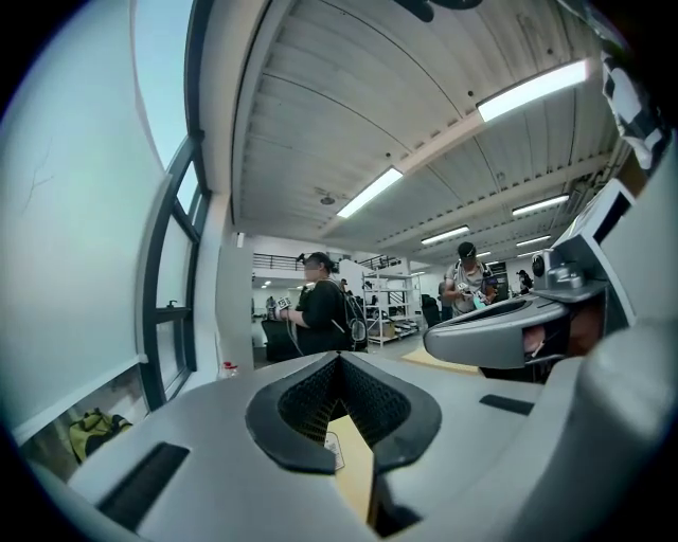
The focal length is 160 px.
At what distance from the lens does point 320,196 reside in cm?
247.0

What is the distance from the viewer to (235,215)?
249.7 cm

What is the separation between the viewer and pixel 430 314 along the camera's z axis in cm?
265.7

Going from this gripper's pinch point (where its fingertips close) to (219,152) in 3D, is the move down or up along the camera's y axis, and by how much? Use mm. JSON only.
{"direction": "up", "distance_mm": 1271}

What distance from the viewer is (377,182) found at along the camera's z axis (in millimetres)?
1677

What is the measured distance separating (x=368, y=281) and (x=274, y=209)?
9.732 ft

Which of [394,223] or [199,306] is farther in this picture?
[394,223]

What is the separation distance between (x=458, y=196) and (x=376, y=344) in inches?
144.21

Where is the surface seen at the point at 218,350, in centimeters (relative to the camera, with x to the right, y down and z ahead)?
(-128.0, 81.4, 140.1)

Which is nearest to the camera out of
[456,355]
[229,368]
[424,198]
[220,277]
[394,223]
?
[456,355]

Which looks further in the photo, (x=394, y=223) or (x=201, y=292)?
(x=394, y=223)

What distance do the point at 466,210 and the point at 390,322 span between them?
9.977ft

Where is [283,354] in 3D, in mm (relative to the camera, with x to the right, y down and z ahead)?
(-751, 1088, 2025)

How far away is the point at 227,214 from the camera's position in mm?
1880

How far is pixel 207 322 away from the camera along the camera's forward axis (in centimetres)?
141.5

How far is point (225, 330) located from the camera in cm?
152.9

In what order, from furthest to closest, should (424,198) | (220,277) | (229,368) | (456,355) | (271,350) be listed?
(424,198) → (271,350) → (220,277) → (229,368) → (456,355)

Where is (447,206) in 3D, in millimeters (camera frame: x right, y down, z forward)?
(2163, -1356, 2668)

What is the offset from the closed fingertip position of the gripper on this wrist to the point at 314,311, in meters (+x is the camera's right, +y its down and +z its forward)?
(-0.158, 0.177, 0.883)

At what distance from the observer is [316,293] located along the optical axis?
1045 millimetres

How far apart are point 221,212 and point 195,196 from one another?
38.8 centimetres

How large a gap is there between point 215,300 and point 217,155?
5.060 ft

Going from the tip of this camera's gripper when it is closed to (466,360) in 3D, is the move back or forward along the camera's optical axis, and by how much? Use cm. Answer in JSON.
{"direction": "back", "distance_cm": 2.6}

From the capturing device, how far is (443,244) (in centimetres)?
440.7

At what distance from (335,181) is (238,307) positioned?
2.110 meters

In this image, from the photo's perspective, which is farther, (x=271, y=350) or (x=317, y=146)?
(x=271, y=350)

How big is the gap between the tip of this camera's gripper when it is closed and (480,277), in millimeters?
1893
